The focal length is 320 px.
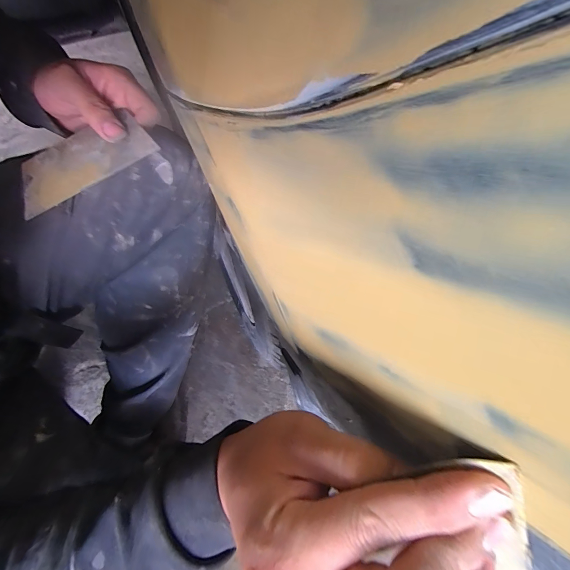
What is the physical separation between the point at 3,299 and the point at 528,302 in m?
0.510

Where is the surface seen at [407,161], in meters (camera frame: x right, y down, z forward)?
(0.028, -0.028, 0.074)

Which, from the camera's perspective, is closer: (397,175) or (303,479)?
(397,175)

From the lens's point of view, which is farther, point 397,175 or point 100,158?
point 100,158

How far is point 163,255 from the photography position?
39.2cm

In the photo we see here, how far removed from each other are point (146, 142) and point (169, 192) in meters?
0.079

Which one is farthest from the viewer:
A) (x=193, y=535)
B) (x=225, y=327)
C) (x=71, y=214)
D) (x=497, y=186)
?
(x=225, y=327)

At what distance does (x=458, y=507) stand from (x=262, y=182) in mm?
141

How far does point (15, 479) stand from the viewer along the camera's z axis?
0.343 meters

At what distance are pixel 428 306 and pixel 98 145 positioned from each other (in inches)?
13.32

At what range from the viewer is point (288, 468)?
0.154m

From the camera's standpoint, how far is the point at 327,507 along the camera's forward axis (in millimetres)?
131

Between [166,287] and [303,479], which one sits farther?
[166,287]

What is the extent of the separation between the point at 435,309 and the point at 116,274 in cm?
38.4

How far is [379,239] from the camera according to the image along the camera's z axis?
0.096 meters

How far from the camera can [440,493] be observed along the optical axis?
0.372 ft

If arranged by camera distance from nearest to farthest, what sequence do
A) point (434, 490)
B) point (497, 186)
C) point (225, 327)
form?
point (497, 186) < point (434, 490) < point (225, 327)

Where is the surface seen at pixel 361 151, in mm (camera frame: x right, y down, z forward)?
(20, -34, 83)

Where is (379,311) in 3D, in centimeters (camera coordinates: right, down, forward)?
(3.5, 1.0, 12.1)

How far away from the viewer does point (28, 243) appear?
371mm

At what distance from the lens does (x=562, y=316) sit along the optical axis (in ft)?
0.214

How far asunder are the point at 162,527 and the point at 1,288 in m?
0.359

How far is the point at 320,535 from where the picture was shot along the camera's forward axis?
0.124m
